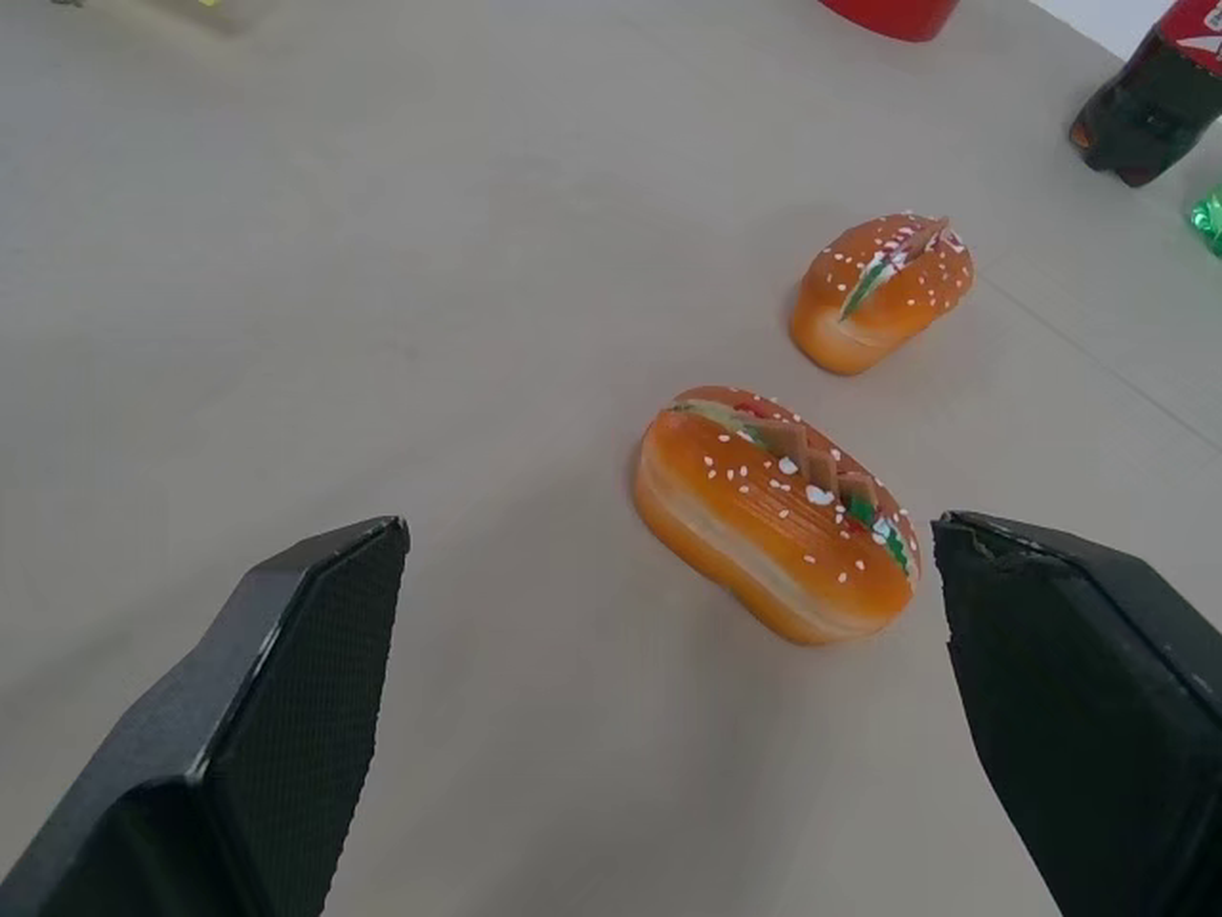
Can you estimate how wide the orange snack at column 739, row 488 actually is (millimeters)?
~47 millimeters
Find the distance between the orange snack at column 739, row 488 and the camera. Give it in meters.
~0.189 meters
